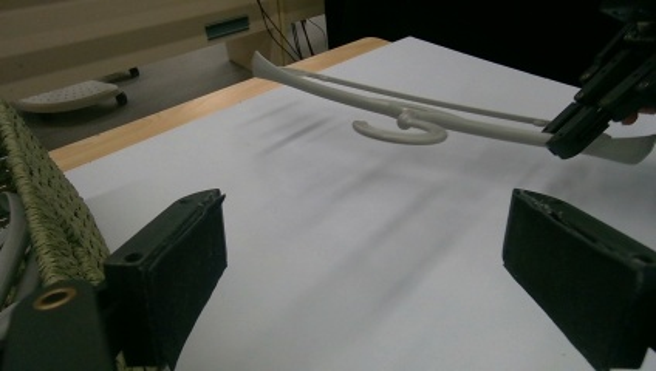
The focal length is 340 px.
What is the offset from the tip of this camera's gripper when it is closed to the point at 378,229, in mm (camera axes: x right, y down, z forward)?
(35, 32, 189)

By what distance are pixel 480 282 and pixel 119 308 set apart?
259mm

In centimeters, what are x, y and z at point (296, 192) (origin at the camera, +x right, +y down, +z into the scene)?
(-3.3, 0.7, 33.9)

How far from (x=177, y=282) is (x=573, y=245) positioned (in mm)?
86

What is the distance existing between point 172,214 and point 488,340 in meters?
0.229

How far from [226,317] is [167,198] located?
0.152 meters

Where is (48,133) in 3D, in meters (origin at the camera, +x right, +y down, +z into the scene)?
(-1.270, -0.234, 1.511)

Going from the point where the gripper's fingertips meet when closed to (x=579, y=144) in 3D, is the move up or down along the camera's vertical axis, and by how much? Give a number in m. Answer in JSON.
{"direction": "up", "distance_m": 0.040}

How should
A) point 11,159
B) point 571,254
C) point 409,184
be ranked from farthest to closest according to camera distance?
point 409,184 → point 11,159 → point 571,254

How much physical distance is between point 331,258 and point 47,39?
1.321 metres

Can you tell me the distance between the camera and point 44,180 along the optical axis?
0.212 meters

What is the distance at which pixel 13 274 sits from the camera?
196 mm

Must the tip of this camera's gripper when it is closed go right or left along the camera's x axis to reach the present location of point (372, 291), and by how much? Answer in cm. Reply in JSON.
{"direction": "right", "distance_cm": 2.4}

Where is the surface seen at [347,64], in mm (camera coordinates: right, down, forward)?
(32, -210, 580)

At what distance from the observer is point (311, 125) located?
432mm

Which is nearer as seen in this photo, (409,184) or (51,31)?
(409,184)

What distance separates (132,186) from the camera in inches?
13.69

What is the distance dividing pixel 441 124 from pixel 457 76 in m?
0.297

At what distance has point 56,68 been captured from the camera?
1.126 m

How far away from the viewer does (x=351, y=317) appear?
24.2 cm

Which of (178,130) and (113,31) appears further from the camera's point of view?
(113,31)

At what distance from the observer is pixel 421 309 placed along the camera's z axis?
24.5cm

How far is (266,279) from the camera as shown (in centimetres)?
26.6

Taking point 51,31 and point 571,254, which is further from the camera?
point 51,31

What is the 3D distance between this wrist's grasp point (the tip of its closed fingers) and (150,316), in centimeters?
6.8

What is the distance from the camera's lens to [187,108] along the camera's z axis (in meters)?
0.500

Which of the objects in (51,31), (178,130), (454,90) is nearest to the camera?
(178,130)
